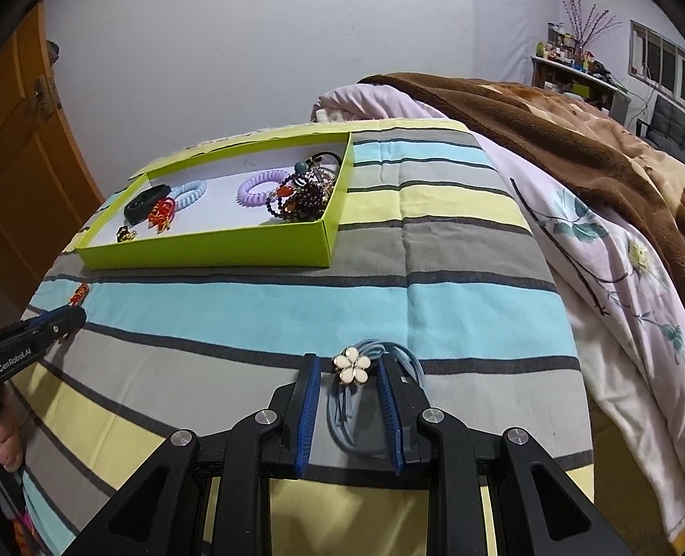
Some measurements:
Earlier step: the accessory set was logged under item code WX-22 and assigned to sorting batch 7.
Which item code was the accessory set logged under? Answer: The accessory set was logged under item code WX-22.
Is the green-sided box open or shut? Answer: The box is open, with its contents showing.
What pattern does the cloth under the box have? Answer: It has wide stripes in grey, blue and yellow, separated by thin dark bands.
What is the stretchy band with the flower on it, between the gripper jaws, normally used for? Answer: It looks like a hair tie, which is normally used to hold hair back.
Work out how far the white flower at column 353, row 367 is from the spot at column 157, row 115. Use cm. Answer: 135
